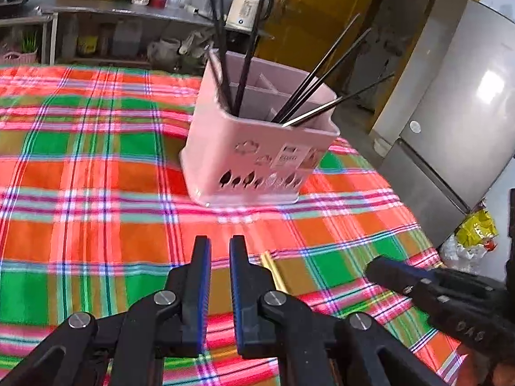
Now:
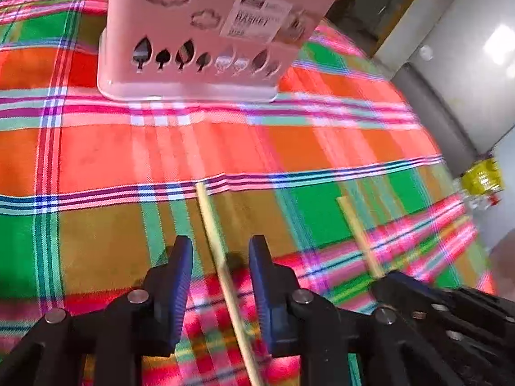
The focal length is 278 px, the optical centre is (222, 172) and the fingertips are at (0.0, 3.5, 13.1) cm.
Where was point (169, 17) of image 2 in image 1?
[244, 160]
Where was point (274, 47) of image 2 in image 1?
[299, 171]
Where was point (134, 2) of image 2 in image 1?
[227, 152]
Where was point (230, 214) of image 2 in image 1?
[282, 272]
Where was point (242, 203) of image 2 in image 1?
[286, 265]
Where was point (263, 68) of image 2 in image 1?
[291, 183]
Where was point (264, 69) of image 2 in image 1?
[292, 184]
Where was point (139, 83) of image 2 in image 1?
[219, 195]
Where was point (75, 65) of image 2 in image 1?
[170, 177]
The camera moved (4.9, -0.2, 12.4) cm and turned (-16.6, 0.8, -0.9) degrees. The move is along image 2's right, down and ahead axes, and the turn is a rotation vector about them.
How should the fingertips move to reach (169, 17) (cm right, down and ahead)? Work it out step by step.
Same point in image 1: (244, 160)
Lens distortion: too large to triangulate
Depth by eye ≈ 13.7 cm
Right of the camera ≈ -3.0 cm
Down from the camera ≈ -8.7 cm
Offset = (right, down, depth) - fingertips = (-3.0, -8.7, 13.7) - (0.0, 3.5, 13.1) = (-3.0, -12.2, 0.6) cm
Would the fingertips close on that exact spot? no
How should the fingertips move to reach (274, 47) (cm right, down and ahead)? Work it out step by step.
Same point in image 1: (299, 171)
Lens distortion: too large to triangulate
Depth by eye ≈ 18.0 cm
Right of the camera ≈ 3.7 cm
Down from the camera ≈ -8.8 cm
Offset = (right, down, depth) - fingertips = (3.7, -8.8, 18.0) - (0.0, 3.5, 13.1) = (3.7, -12.3, 4.9) cm
Would the fingertips close on that exact spot? no
